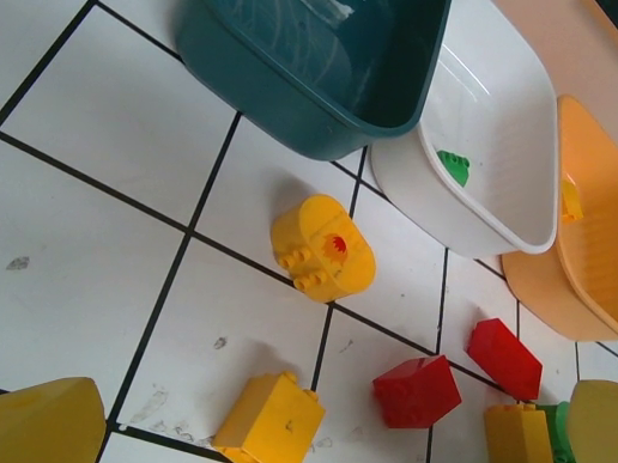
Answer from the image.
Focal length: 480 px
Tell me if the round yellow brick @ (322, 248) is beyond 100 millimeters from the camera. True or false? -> true
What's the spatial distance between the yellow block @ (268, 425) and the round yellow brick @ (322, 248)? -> approx. 97 millimeters
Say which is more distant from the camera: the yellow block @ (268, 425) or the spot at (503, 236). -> the spot at (503, 236)
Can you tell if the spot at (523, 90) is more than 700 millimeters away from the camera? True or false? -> false
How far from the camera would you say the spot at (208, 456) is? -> approx. 227 millimeters
